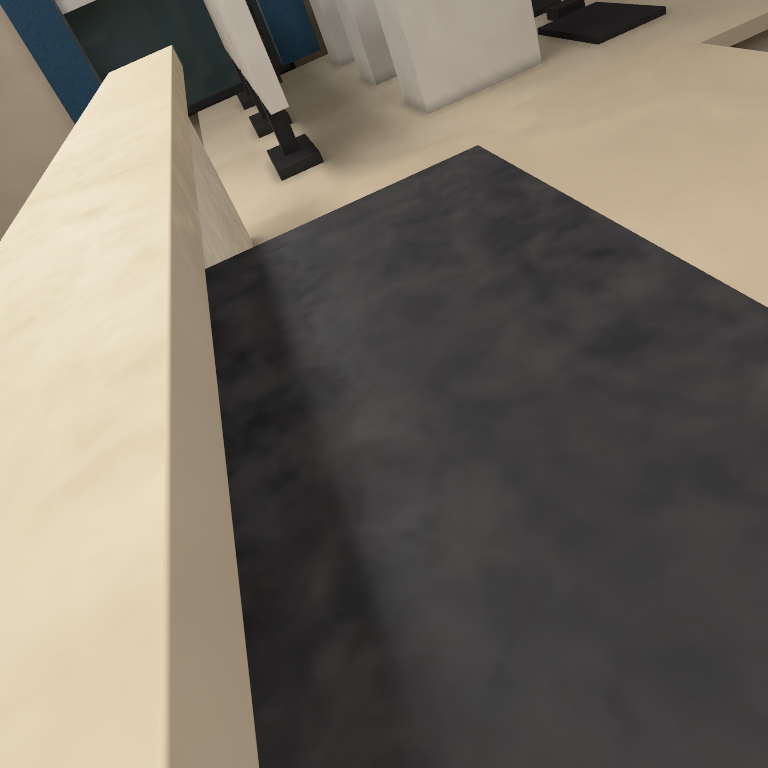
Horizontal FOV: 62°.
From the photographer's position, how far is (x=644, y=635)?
22.8 centimetres

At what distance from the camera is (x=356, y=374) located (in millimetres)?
412

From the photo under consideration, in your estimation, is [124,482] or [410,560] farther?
[410,560]

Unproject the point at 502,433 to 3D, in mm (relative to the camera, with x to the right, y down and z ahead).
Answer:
(61, 25, 328)

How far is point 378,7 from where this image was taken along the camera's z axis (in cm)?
221.6

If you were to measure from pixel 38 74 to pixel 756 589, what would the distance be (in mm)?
4494

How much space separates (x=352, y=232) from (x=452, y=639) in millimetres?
417

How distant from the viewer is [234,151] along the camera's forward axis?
2.728 metres

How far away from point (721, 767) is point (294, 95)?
3.424 metres

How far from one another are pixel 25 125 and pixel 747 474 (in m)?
4.523

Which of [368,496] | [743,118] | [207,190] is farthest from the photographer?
[743,118]

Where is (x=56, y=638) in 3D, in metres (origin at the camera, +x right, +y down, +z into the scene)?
(-0.087, 0.068, 0.169)

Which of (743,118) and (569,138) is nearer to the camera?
(743,118)

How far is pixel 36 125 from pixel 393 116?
2.667m

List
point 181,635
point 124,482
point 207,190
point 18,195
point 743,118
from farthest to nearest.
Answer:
point 18,195 → point 743,118 → point 207,190 → point 124,482 → point 181,635

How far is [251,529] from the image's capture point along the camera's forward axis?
1.102 ft

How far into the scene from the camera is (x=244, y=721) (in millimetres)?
179

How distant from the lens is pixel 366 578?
0.943ft

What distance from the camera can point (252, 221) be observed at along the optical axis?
197.7 centimetres

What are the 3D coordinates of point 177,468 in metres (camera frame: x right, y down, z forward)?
(-0.071, 0.029, 0.219)

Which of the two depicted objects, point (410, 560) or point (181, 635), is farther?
point (410, 560)

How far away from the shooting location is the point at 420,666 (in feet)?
0.812

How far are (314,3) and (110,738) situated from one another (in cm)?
376.7
